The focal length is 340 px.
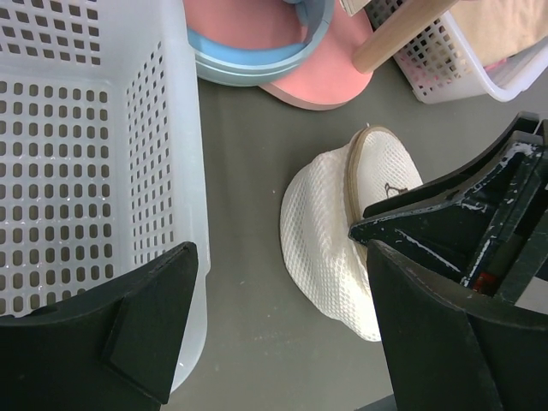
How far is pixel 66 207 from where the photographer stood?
9.85 inches

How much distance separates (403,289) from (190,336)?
122 mm

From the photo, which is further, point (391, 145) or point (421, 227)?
point (391, 145)

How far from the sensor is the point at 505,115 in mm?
531

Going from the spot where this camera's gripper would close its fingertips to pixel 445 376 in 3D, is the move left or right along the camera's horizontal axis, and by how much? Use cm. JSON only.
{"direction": "right", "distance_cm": 3.8}

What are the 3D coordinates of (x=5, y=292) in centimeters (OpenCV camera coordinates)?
(-18.7, 5.9, 22.6)

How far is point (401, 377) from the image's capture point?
0.106 meters

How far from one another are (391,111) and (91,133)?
1.109 feet

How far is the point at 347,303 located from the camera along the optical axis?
268 millimetres

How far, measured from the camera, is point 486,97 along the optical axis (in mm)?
517

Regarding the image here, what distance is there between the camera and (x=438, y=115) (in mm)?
460

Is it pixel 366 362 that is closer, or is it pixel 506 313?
pixel 506 313

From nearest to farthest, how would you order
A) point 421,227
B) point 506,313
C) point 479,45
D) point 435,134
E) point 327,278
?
point 506,313
point 421,227
point 327,278
point 479,45
point 435,134

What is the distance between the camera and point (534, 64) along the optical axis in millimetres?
392

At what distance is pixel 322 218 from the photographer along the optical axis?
27.0 cm

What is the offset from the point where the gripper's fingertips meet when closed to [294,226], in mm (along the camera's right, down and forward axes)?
(13, -1, 153)

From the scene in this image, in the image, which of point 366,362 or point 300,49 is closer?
point 300,49

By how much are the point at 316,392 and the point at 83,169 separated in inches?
11.24

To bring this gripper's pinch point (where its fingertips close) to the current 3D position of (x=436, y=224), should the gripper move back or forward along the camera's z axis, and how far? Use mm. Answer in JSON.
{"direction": "forward", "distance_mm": 44}

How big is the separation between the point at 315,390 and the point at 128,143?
0.278 m

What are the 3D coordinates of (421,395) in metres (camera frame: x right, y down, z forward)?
(0.039, 0.052, 0.090)

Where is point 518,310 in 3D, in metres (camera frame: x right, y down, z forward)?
(0.053, 0.023, 0.073)

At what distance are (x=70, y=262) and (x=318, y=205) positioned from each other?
0.636 feet

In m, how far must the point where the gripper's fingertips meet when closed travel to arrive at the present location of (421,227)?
0.099

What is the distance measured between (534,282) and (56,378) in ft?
1.999

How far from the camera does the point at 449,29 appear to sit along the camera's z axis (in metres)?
0.334

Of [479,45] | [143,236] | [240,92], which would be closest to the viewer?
[143,236]
